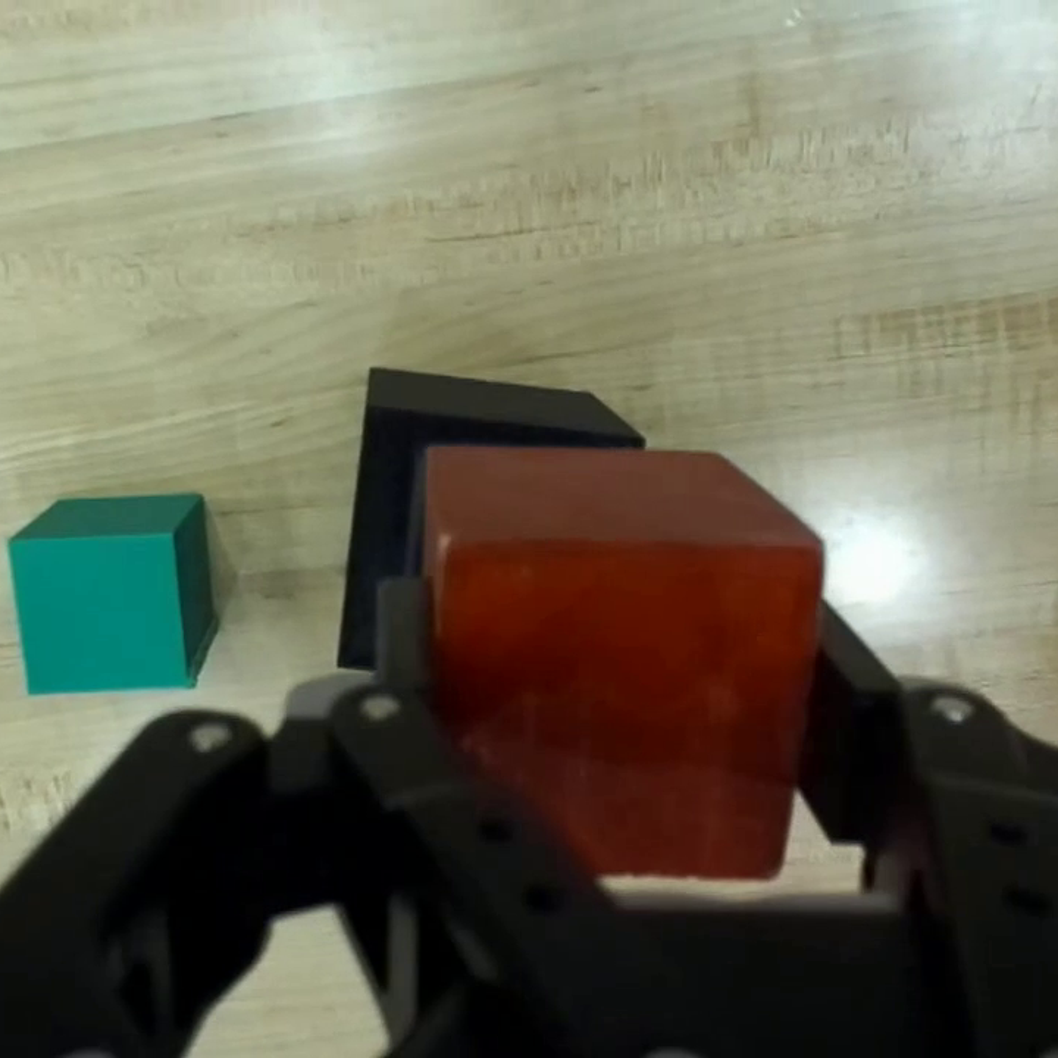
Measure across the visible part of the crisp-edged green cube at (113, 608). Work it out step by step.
Actual size ≈ 5.7 cm
Endpoints: (108, 498), (118, 691)
Apparent size = √((118 - 108)² + (691 - 498)²) = 193 px
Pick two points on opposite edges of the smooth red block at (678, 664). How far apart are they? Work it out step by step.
Actual size ≈ 5.0 cm
Endpoints: (431, 653), (812, 670)
Apparent size = √((812 - 431)² + (670 - 653)²) = 381 px
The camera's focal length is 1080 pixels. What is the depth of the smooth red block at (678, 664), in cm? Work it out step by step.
Depth = focal length × actual size / apparent size = 1080 × 5.0 / 381 = 14.2 cm
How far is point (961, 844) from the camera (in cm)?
9.3
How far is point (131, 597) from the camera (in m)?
0.28
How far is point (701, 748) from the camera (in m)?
0.14
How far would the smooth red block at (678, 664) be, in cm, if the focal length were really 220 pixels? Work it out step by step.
Depth = focal length × actual size / apparent size = 220 × 5.0 / 381 = 2.9 cm
